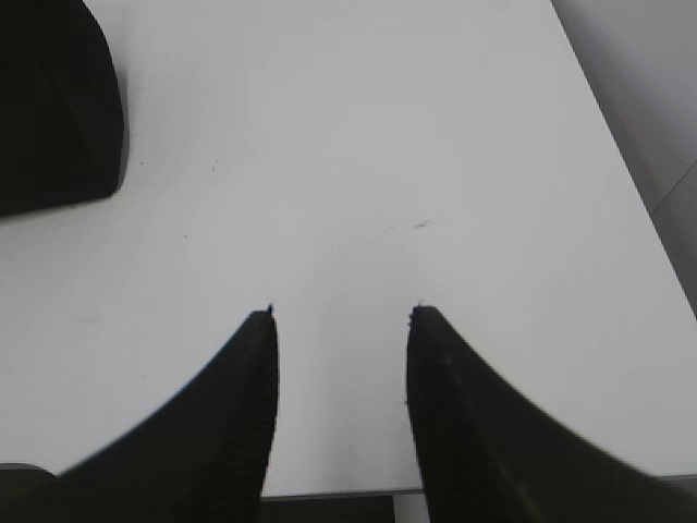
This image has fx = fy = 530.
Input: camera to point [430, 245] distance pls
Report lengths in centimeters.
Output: around 39.1 cm
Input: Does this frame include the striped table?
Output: no
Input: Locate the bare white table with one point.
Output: [359, 163]
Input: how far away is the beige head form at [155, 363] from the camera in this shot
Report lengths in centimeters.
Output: no beige head form in this image
